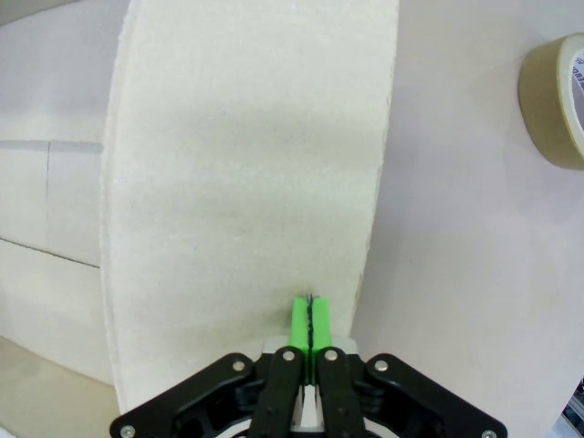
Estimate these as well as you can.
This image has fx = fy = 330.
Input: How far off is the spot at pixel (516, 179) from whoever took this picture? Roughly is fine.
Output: 21 centimeters
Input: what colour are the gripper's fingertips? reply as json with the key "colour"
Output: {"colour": "green"}
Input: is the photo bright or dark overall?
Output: pretty bright
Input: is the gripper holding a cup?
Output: no, there's no cup
